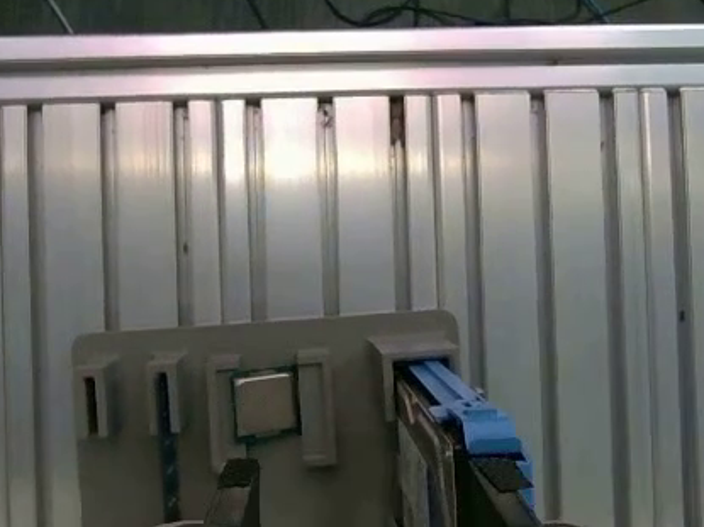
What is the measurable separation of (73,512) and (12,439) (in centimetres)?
5.1

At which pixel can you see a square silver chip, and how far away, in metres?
(262, 405), 0.353 metres

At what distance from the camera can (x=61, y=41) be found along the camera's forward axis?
0.355 metres

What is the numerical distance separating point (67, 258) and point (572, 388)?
289 mm

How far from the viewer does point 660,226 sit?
38.9 centimetres

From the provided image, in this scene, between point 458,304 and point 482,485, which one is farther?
point 458,304

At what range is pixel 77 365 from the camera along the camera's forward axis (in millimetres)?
352

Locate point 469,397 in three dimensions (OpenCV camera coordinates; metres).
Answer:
(0.044, 0.050, 0.258)

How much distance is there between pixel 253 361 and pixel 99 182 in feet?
0.424

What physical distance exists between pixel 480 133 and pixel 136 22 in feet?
3.219

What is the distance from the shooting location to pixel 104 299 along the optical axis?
36.3cm

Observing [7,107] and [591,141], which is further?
[591,141]

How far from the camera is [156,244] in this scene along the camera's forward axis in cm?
36.5

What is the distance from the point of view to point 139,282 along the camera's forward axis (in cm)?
36.4

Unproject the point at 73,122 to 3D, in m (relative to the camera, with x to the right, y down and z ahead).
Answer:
(-0.153, -0.077, 0.358)

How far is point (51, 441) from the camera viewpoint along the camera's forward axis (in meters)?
0.362

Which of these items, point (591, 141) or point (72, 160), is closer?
point (72, 160)

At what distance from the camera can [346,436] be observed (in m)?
0.366

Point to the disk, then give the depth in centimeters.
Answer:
(443,448), 23.2 centimeters
